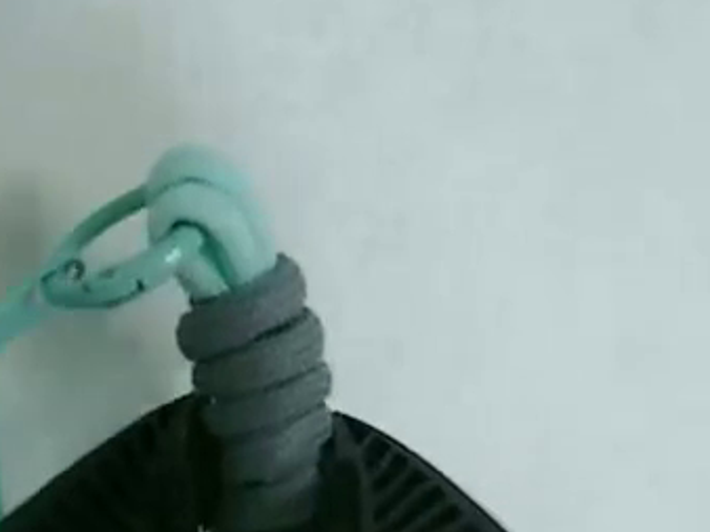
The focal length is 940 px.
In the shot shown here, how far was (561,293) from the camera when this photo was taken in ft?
0.584

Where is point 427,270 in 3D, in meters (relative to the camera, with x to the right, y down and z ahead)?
(0.013, 0.001, 0.170)

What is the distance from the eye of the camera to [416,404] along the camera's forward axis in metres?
0.169

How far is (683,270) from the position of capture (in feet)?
0.608

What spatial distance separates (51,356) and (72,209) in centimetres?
2.4

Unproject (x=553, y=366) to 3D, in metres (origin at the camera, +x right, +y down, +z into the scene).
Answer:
(0.036, 0.019, 0.177)

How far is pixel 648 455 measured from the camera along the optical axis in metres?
0.183

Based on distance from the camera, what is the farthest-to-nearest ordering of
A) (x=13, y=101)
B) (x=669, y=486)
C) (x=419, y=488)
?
(x=669, y=486), (x=13, y=101), (x=419, y=488)

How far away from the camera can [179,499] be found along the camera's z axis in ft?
0.370

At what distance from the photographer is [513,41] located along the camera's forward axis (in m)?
0.175

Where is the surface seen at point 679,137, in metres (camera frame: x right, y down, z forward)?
(0.062, -0.024, 0.185)

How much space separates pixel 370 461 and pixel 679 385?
89 millimetres

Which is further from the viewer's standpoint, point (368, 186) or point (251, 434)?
point (368, 186)

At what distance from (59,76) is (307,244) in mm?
49

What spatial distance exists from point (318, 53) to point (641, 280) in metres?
0.075

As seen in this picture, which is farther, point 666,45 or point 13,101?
point 666,45

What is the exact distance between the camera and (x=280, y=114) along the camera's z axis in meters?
0.162

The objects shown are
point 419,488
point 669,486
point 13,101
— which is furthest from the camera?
point 669,486

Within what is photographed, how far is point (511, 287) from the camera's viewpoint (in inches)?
6.88

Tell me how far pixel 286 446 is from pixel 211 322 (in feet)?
0.060

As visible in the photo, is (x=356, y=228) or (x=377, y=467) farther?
(x=356, y=228)

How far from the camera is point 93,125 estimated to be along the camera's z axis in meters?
0.153
